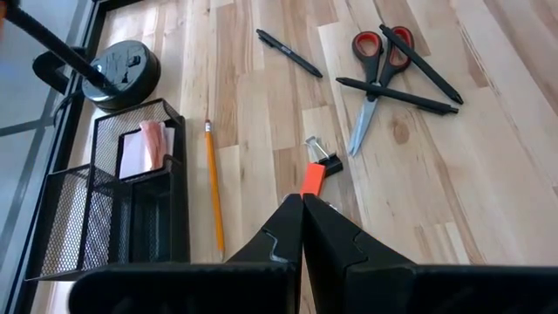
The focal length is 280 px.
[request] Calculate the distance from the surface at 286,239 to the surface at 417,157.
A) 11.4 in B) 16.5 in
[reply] A) 11.4 in
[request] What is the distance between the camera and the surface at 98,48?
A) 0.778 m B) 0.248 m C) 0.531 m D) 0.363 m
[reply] C) 0.531 m
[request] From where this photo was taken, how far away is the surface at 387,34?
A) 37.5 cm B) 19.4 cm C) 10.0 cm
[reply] A) 37.5 cm
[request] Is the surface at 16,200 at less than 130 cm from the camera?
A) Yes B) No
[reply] B) No
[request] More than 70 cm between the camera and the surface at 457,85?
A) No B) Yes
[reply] A) No
